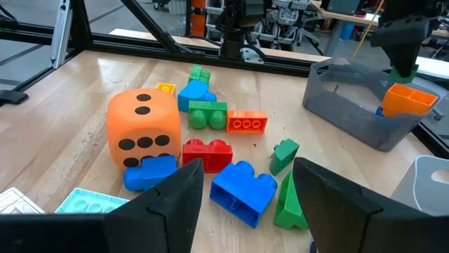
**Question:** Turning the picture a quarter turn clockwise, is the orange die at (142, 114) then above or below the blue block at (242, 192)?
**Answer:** Above

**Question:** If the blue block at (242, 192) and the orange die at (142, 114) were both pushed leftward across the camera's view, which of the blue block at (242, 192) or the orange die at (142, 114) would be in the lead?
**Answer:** The orange die

